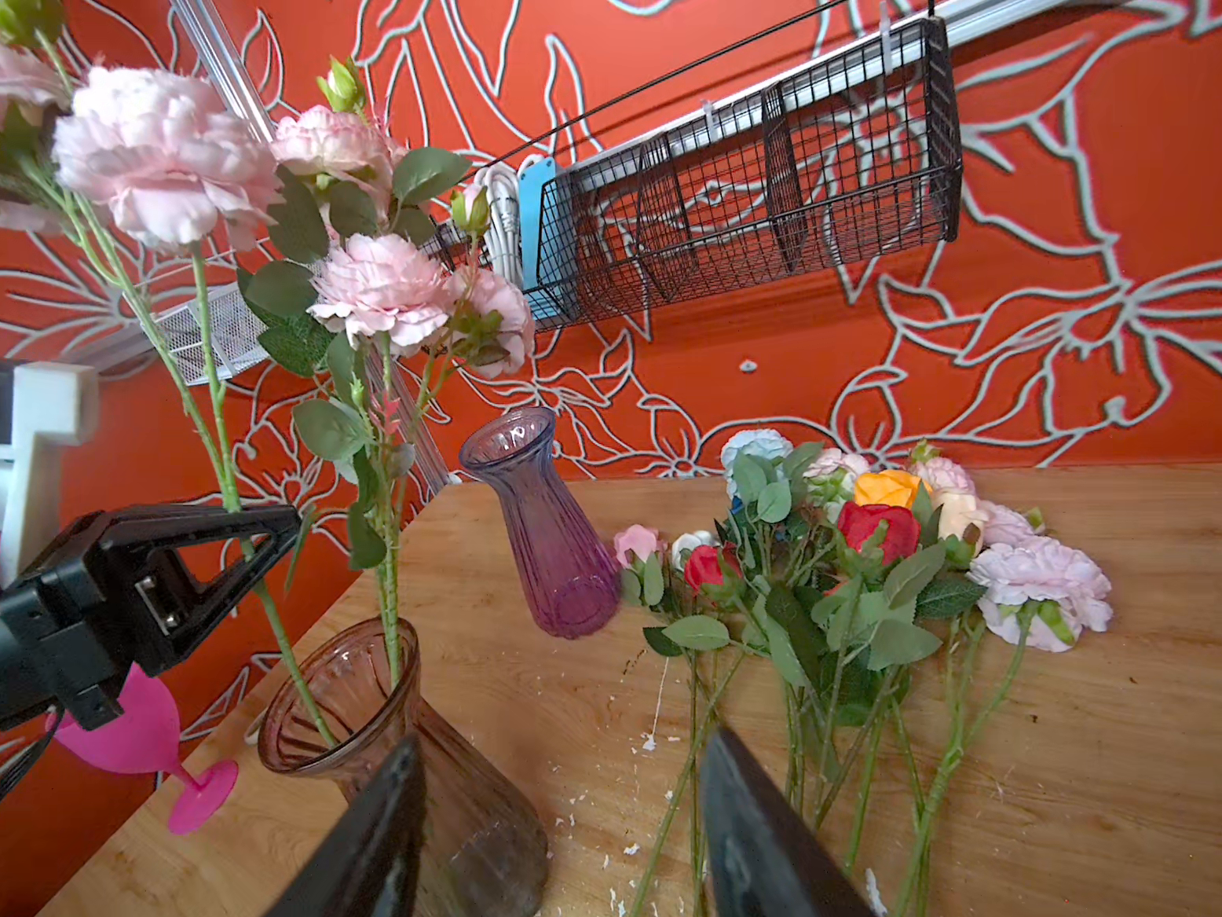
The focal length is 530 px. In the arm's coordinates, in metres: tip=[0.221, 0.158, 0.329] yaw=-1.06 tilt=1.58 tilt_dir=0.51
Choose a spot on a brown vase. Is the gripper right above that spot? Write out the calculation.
Brown vase: pixel (483, 875)
Spot straight below the gripper: below the image
Gap right in the image: about -0.158 m
Gap up in the image: about 0.132 m
Image right, in the arm's axes = (cos(yaw), sin(yaw)) = (cos(-1.06), sin(-1.06)) = (0.489, -0.872)
Image up, in the arm's axes = (-sin(yaw), cos(yaw)) = (0.872, 0.489)
Move = gap right * image right + gap up * image up = -0.158 * (0.489, -0.872) + 0.132 * (0.872, 0.489) = (0.038, 0.202) m
Goal = tip + move = (0.221, 0.158) + (0.038, 0.202) = (0.259, 0.360) m
Length of the move = sqrt(0.038^2 + 0.202^2) = 0.206 m
Lined up (within 0.02 m)? 0.206 >= 0.02, so no
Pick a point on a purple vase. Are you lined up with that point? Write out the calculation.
Purple vase: pixel (566, 567)
Spot straight below the gripper: below the image
Gap right in the image: about -0.087 m
Gap up in the image: about 0.367 m
Image right, in the arm's axes = (cos(yaw), sin(yaw)) = (cos(-1.06), sin(-1.06)) = (0.489, -0.872)
Image up, in the arm's axes = (-sin(yaw), cos(yaw)) = (0.872, 0.489)
Move = gap right * image right + gap up * image up = -0.087 * (0.489, -0.872) + 0.367 * (0.872, 0.489) = (0.277, 0.255) m
Goal = tip + move = (0.221, 0.158) + (0.277, 0.255) = (0.498, 0.413) m
Length of the move = sqrt(0.277^2 + 0.255^2) = 0.377 m
Lined up (within 0.02 m)? 0.377 >= 0.02, so no
